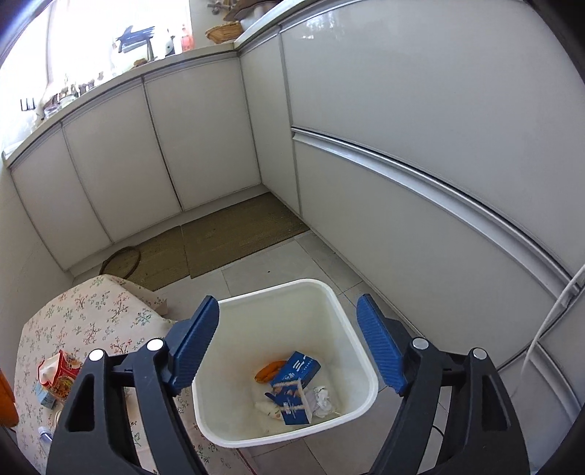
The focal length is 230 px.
true distance the surface at (154, 109) to the surface at (178, 239)	58 centimeters
lens-to-surface at (343, 351) distance	31 centimeters
the surface at (335, 215) depth value	58 centimeters
the surface at (154, 109) depth	65 centimeters
camera range to the surface at (178, 239)	93 centimeters
depth to the surface at (304, 389)	42 centimeters
estimated depth of the surface at (338, 193)	52 centimeters
